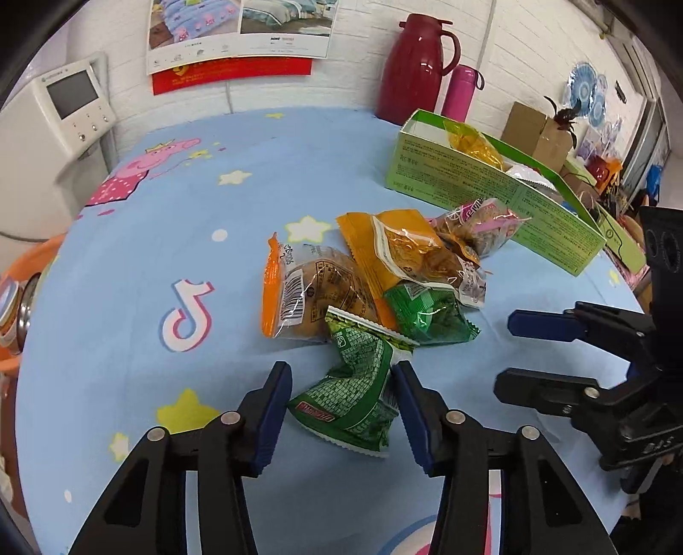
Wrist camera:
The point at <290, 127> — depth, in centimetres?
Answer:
38.6 centimetres.
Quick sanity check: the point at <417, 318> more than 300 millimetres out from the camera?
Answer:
Nope.
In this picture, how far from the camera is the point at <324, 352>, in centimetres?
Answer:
14.8 centimetres.
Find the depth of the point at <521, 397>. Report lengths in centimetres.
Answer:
9.5 centimetres.
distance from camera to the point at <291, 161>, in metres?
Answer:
0.291 metres.
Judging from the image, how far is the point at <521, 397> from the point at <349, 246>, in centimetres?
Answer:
14.6 centimetres.
